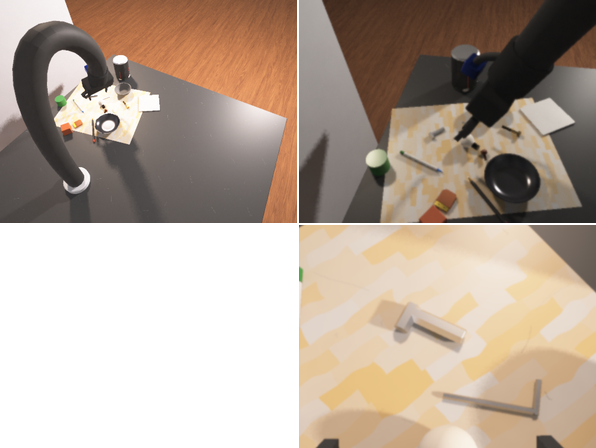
what's the real distance the hex key at (500, 404) to pixel (428, 288)
8.6 centimeters
Report the depth value at the hex key at (500, 404).
20.6 centimeters
Length of the straight line joining pixel (450, 391) and pixel (306, 236)?
14.5 centimeters
